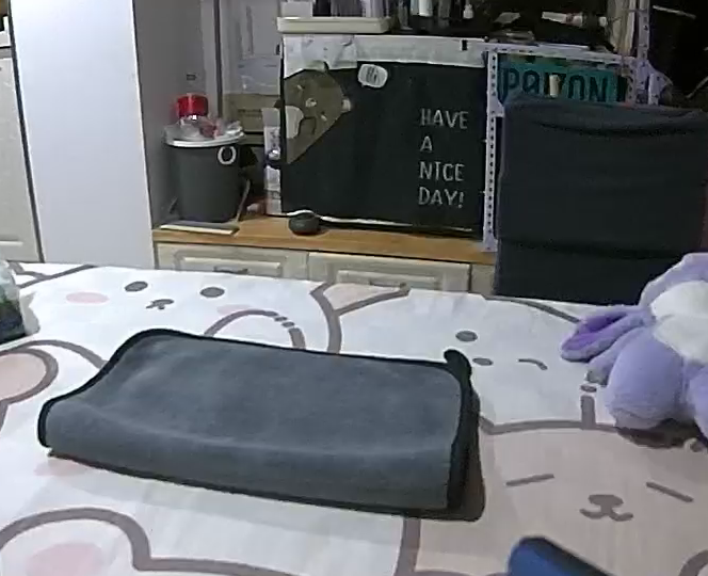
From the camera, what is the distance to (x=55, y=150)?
2.46 metres

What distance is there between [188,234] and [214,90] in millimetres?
582

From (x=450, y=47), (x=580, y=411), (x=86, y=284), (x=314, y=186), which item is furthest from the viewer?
(x=314, y=186)

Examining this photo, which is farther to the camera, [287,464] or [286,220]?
[286,220]

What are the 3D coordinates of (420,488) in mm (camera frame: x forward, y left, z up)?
(493, -44, -126)

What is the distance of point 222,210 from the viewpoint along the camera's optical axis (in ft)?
8.34

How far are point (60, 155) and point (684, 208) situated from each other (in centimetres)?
193.5

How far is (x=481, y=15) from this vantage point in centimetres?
221.6

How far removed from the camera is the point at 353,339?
72.6cm

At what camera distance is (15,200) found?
2589 millimetres

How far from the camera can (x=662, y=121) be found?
1.31 m

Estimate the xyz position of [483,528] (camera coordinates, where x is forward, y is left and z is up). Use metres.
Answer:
(0.489, -0.086, -0.152)

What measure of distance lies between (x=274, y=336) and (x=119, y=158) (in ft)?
6.20

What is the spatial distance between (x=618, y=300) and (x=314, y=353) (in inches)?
36.52

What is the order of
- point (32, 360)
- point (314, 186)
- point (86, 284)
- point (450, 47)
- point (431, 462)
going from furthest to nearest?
point (314, 186), point (450, 47), point (86, 284), point (32, 360), point (431, 462)

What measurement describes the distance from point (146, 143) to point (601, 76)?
1.39 m

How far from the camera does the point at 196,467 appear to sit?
52.0 cm

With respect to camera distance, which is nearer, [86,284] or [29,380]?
[29,380]

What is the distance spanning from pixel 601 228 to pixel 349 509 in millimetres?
1023

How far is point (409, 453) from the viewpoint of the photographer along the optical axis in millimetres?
512

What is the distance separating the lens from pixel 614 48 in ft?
7.38

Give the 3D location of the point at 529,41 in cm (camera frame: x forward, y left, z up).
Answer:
(226.9, -53.6, 74.1)

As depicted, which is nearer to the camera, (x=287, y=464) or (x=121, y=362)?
(x=287, y=464)
